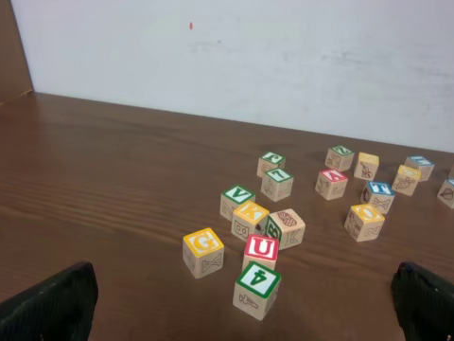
Input: Given the gripper's current pointing direction, how far ahead of the fingertips is the green block at (260, 278) (cm)?
Output: About 12.4 cm.
Input: Do you need to move left to be aligned with the yellow-faced cube at (409, 174)? Reply YES or NO.
Output: NO.
Input: What's the lateral misalignment of the green block at (260, 278) relative to the jaws (cm)?
Output: 1.6 cm right.
Input: The yellow-faced cube at (409, 174) — how far ahead of the fingertips along the approach axis (cm)?
Output: About 32.2 cm.
